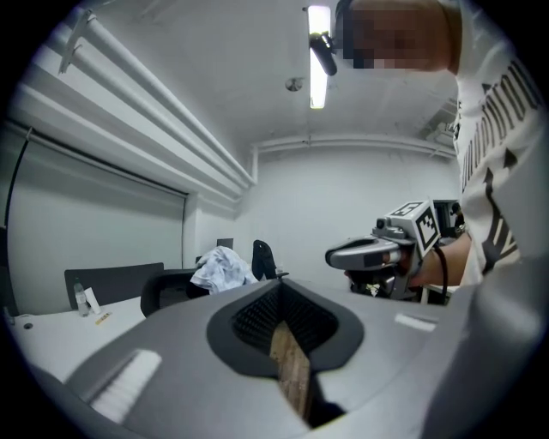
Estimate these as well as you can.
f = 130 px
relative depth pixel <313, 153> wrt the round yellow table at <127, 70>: round yellow table not visible
